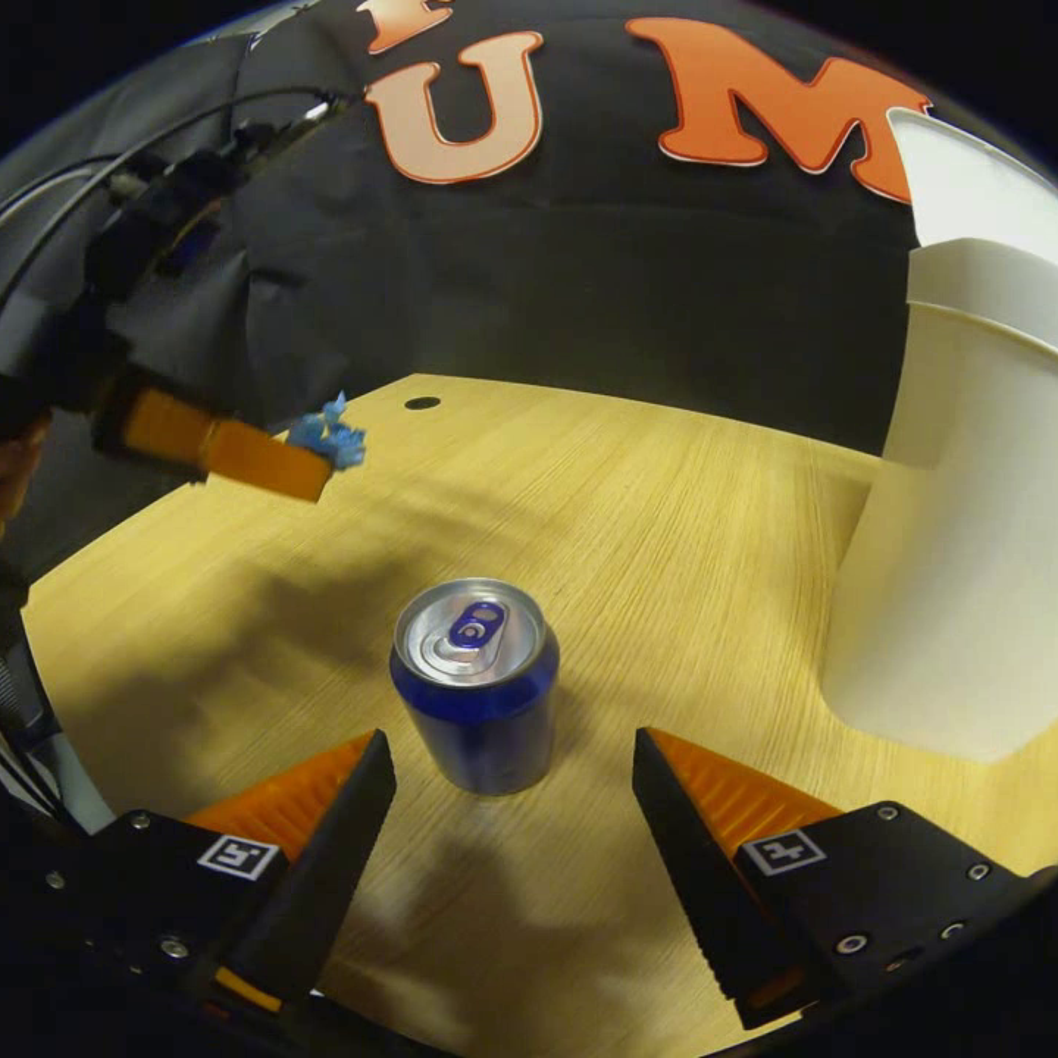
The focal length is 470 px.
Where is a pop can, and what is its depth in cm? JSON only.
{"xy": [476, 684], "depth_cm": 14.1}
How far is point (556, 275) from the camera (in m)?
0.478
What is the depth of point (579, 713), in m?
0.230
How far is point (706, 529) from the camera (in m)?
0.348
